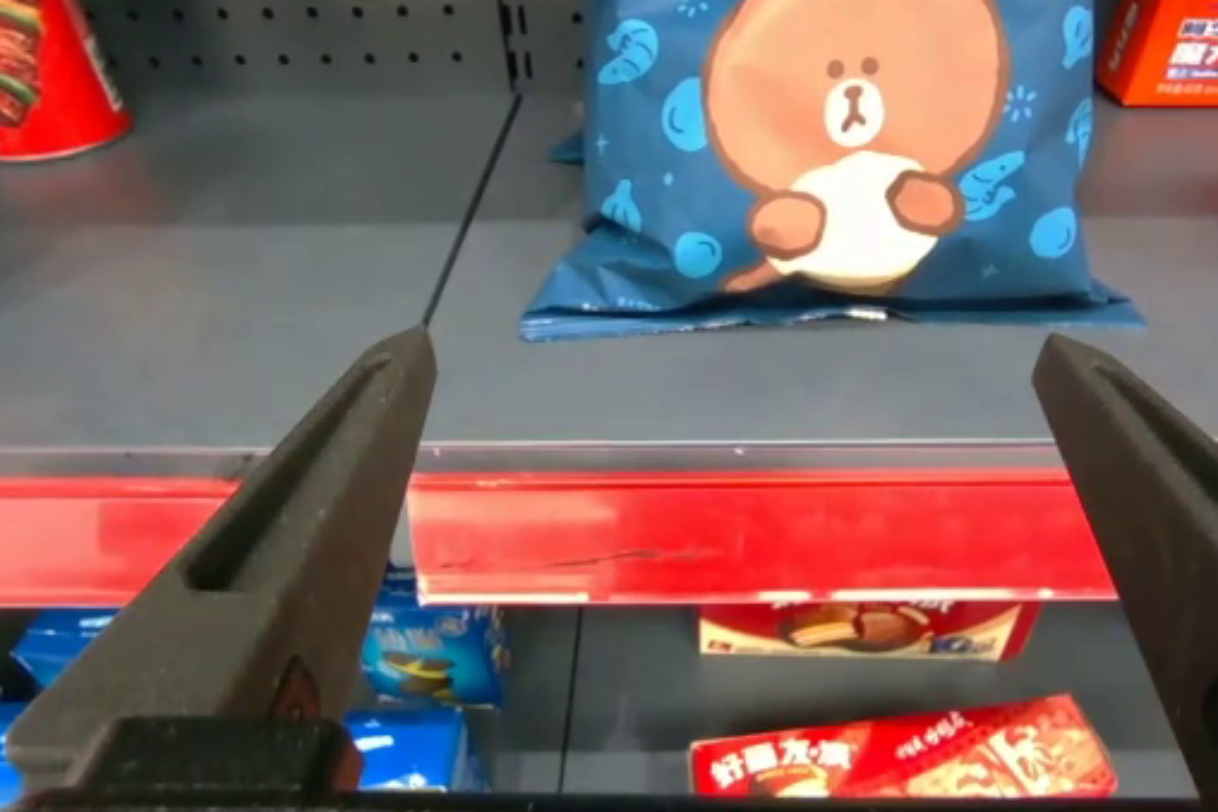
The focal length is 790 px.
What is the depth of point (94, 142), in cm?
39.2
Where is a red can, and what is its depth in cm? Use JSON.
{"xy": [13, 58], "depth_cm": 35.5}
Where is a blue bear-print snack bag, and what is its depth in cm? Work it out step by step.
Pixel: (840, 130)
Edge pixels: (583, 144), (1091, 129)
Size in pixels = sqrt((1091 - 583)^2 + (144 - 129)^2) = 508 px
True size: about 16.8 cm
Depth = focal length * true size / size in pixels = 790 * 16.8 / 508 = 26.1 cm
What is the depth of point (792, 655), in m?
0.613
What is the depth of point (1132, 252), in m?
0.310
